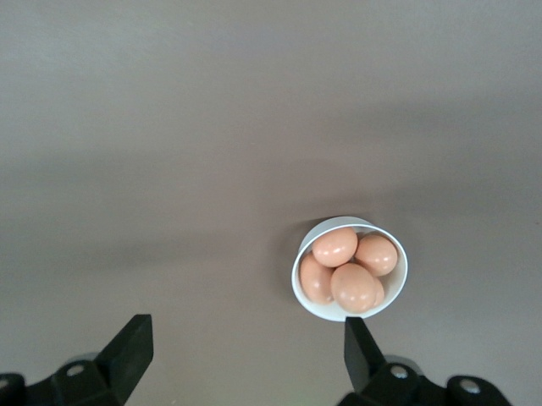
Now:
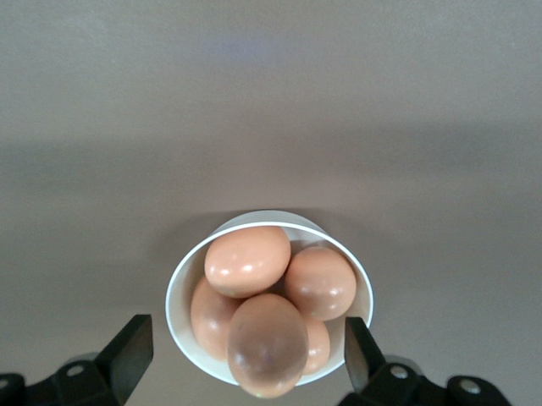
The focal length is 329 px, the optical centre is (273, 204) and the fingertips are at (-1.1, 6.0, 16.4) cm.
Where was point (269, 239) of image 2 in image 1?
[346, 234]
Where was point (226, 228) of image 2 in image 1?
[319, 233]
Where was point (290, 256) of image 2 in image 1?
[358, 241]
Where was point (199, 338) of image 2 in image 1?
[309, 294]
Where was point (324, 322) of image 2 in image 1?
[379, 278]
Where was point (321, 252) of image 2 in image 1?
[375, 238]
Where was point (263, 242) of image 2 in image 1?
[343, 235]
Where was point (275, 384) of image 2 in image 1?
[363, 305]
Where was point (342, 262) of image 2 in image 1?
[387, 242]
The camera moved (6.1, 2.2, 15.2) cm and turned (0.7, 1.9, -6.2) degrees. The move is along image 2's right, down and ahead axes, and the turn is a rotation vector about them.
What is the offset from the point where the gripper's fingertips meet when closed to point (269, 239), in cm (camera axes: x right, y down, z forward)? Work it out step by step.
Match in image 1: (346, 234)
Lens distortion: small
Corrected for the turn = (346, 234) rotated by (-0.7, -1.9, 6.2) degrees = (331, 245)
Shift in x = 331 - 269 = 62 px
Pixels from centre = 331 - 273 = 58 px
Depth = (focal length * move right - pixels from centre * move ahead) / shift = (329 * 6.1 - 58 * 15.2) / 62 = (2006.9 - 881.6) / 62 = 1125.3 / 62 = 18.1 cm
Right of the camera = (x - centre x) * depth / focal length = (269 - 273) * 18.1 / 329 = -0.2 cm
Down from the camera = (y - centre y) * depth / focal length = (239 - 204) * 18.1 / 329 = 1.9 cm
Offset = (right, down, depth) - fingertips = (-0.2, 1.9, 18.1) - (-1.1, 6.0, 16.4) = (0.9, -4.1, 1.7) cm
Is that point where the fingertips would close? no
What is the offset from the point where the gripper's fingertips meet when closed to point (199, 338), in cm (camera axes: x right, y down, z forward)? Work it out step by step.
Match in image 1: (309, 294)
Lens distortion: small
Corrected for the turn = (309, 294) rotated by (-0.7, -1.9, 6.2) degrees = (288, 301)
Shift in x = 288 - 199 = 89 px
Pixels from centre = 288 - 273 = 15 px
Depth = (focal length * move right - pixels from centre * move ahead) / shift = (329 * 6.1 - 15 * 15.2) / 89 = (2006.9 - 228) / 89 = 1778.9 / 89 = 20.0 cm
Right of the camera: about -4.5 cm
Down from the camera: about 8.3 cm
Offset = (right, down, depth) - fingertips = (-4.5, 8.3, 20.0) - (-1.1, 6.0, 16.4) = (-3.4, 2.3, 3.6) cm
Is that point where the fingertips would close? no
